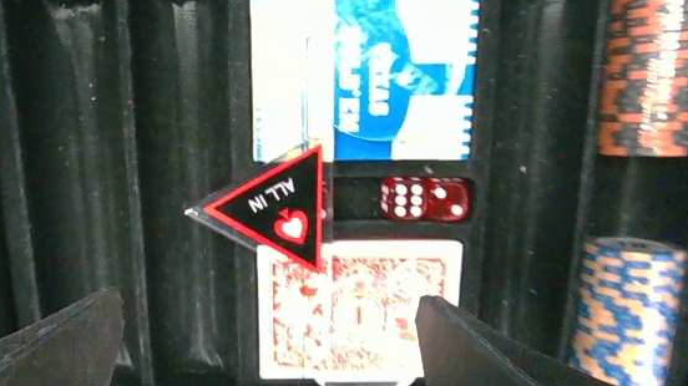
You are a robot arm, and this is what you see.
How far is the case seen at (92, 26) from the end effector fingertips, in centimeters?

15.2 cm.

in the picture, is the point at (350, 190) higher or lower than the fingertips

Higher.

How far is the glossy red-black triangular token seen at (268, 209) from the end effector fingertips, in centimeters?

8.3 cm.

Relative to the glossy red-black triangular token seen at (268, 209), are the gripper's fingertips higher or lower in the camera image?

Lower.

